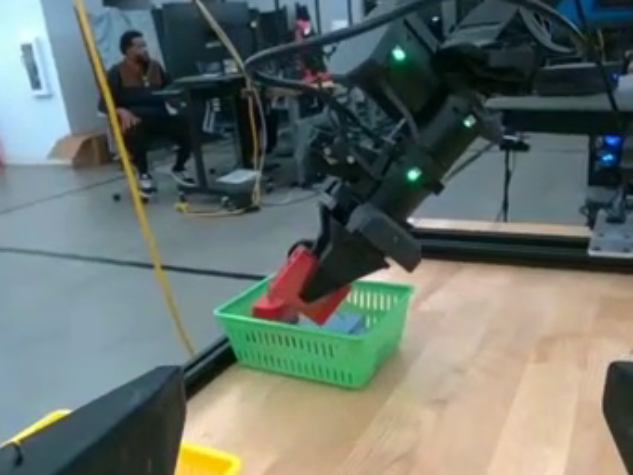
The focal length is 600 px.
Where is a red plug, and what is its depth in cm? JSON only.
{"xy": [281, 307], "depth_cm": 54.0}
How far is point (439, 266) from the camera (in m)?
0.762
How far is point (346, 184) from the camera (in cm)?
48.1
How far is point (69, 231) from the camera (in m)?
4.384
